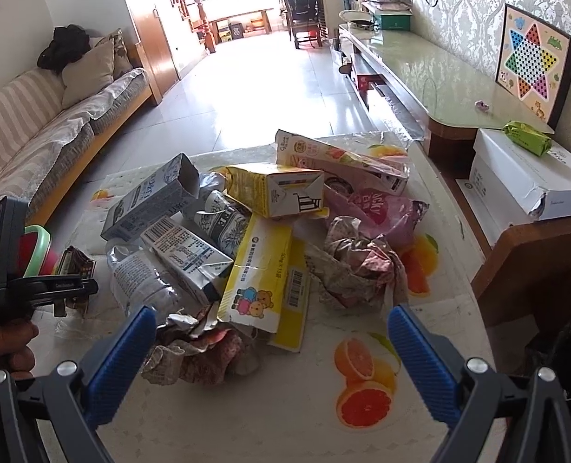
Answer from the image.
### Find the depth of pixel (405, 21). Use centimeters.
Estimated at 120.9 centimeters.

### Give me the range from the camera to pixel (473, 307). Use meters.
Close to 0.212 meters.

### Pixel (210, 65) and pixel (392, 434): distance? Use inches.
Looks like 133.2 inches.

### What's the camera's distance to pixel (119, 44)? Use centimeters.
About 154.2 centimeters from the camera.

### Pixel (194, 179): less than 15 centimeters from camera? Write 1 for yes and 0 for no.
0

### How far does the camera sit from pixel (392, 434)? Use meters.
About 0.159 meters.

